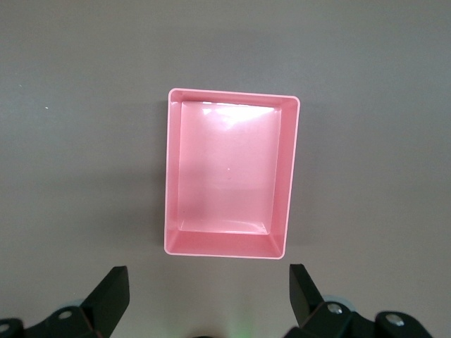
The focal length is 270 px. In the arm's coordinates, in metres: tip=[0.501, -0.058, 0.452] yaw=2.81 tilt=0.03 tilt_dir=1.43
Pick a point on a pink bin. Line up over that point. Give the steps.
Pink bin: at (288, 177)
Spot straight below the gripper: (218, 166)
Offset right in the image ≈ 0.137 m
Offset up in the image ≈ -0.010 m
Image right, in the arm's axes = (cos(yaw), sin(yaw)) = (cos(2.81), sin(2.81)) = (-0.946, 0.326)
Image up, in the arm's axes = (-sin(yaw), cos(yaw)) = (-0.326, -0.946)
Move = offset right × image right + offset up × image up = 0.137 × (-0.946, 0.326) + (-0.010) × (-0.326, -0.946) = (-0.126, 0.054) m
Goal = tip + move = (0.501, -0.058) + (-0.126, 0.054) = (0.375, -0.004) m
Distance to move = √((-0.126)² + 0.054²) = 0.137 m
Lined up already (within 0.02 m)? 0.137 ≥ 0.02, so no
